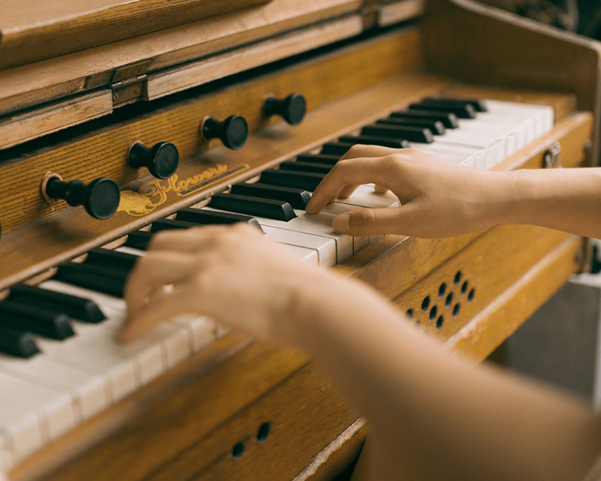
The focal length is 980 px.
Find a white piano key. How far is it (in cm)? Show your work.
Pixel: (316, 229)
Opposite edges: (255, 218), (352, 244)
Size in pixels = sqrt((352 - 255)^2 + (244 - 218)^2) = 100 px
True size ≈ 8.8 cm
Distance from the camera = focal length * true size / size in pixels = 980 * 8.8 / 100 = 86.2 cm
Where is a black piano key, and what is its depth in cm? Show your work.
Pixel: (57, 302)
Opposite edges: (10, 289), (104, 315)
Size in pixels = sqrt((104 - 10)^2 + (315 - 289)^2) = 98 px
True size ≈ 7.2 cm
Distance from the camera = focal length * true size / size in pixels = 980 * 7.2 / 98 = 72.0 cm
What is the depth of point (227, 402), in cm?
72.4
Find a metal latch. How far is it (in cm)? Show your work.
Pixel: (128, 83)
Opposite edges: (113, 106), (146, 60)
Size in pixels = sqrt((146 - 113)^2 + (106 - 60)^2) = 57 px
True size ≈ 5.1 cm
Distance from the camera = focal length * true size / size in pixels = 980 * 5.1 / 57 = 87.7 cm
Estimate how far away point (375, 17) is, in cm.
121.9
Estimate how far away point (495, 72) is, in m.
1.308
